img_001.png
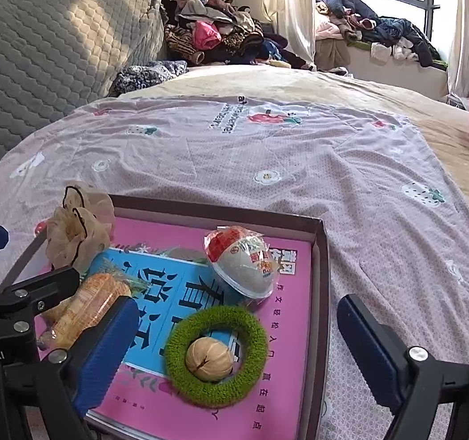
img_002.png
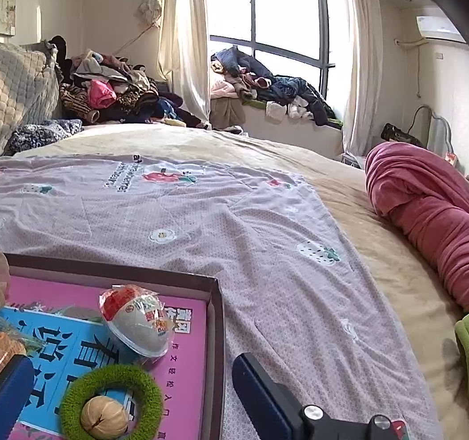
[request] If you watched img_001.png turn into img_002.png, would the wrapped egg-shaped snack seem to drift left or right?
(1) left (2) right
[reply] (1)
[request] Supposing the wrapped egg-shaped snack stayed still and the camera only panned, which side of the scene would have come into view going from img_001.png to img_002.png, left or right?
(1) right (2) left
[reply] (1)
